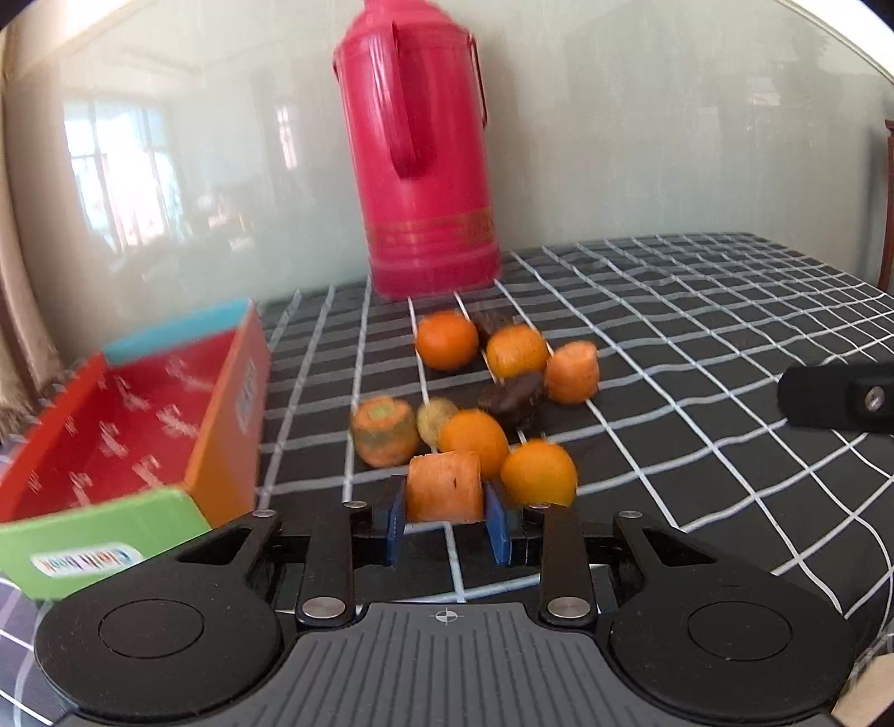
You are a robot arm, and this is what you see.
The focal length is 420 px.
The greenish carrot chunk at pixel <384, 431> has a depth from the camera of 8 inches.
In this photo, of the tall red thermos at pixel <428, 168> and the open red-lined box at pixel <129, 425>, the one closer to the camera is the open red-lined box.
The z-distance from the camera to the orange carrot chunk at pixel <446, 485> is 5 inches.
